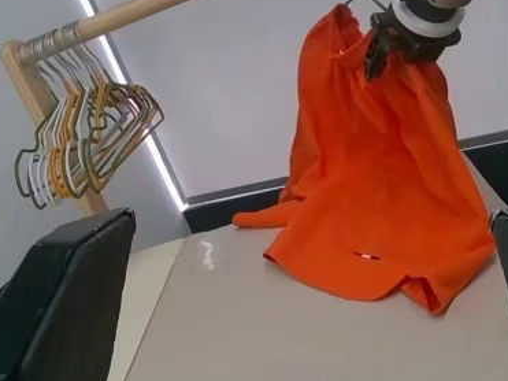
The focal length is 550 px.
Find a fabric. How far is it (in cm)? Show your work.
Pixel: (379, 211)
Edge pixels: (339, 295), (431, 64)
Size in the image = sqrt((431 - 339)^2 + (295 - 64)^2) = 249 px
Actual size ≈ 24.5 cm
Depth = focal length * actual size / size in the image = 550 * 24.5 / 249 = 54.1 cm
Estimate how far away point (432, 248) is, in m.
0.495
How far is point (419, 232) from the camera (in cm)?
52.5
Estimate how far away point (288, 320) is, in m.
0.487
